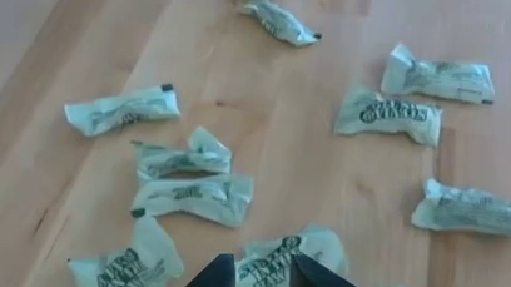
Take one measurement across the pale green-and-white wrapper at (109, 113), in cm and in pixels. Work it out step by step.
True size ~ 5.8 cm
Edges: (71, 122), (177, 100)
Size in pixels = sqrt((177 - 71)**2 + (122 - 100)**2) = 108 px
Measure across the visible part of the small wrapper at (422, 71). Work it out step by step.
True size ~ 5.6 cm
Edges: (385, 67), (491, 80)
Size in pixels = sqrt((491 - 385)**2 + (80 - 67)**2) = 107 px
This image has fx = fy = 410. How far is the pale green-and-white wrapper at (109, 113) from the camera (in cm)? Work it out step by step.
Depth = focal length * true size / size in pixels = 410 * 5.8 / 108 = 22.0 cm
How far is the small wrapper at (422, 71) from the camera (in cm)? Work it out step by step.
Depth = focal length * true size / size in pixels = 410 * 5.6 / 107 = 21.5 cm
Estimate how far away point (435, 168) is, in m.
0.206
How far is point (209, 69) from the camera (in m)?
0.245
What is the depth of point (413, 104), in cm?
20.9
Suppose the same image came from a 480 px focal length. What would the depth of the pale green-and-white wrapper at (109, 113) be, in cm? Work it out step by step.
Depth = focal length * true size / size in pixels = 480 * 5.8 / 108 = 25.8 cm
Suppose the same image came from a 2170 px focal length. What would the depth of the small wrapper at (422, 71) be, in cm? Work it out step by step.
Depth = focal length * true size / size in pixels = 2170 * 5.6 / 107 = 113.6 cm
